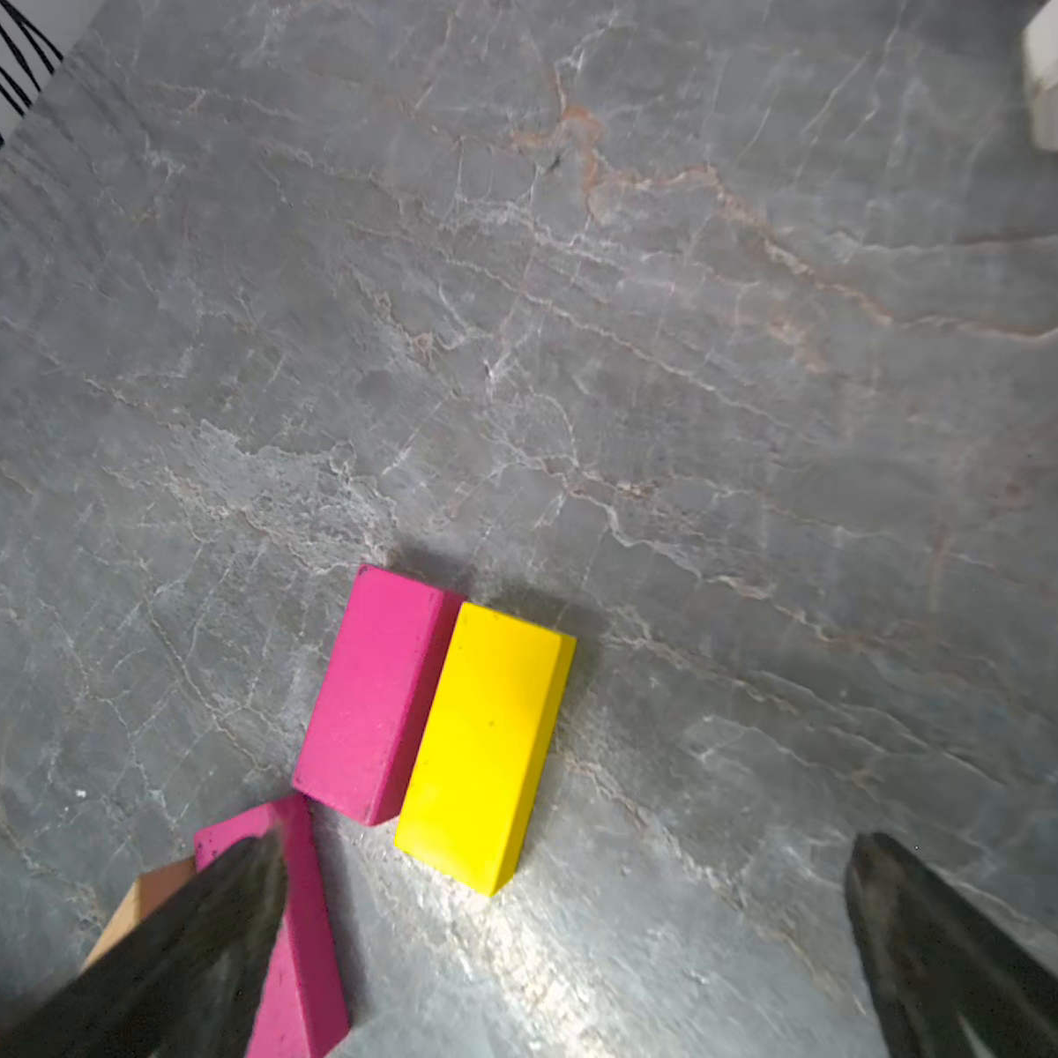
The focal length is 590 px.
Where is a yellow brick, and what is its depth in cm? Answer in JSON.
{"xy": [469, 802], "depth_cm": 14.8}
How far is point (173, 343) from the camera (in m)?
0.228
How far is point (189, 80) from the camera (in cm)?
25.3
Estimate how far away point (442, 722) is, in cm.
15.5
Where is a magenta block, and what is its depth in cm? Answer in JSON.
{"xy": [398, 619], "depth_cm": 16.4}
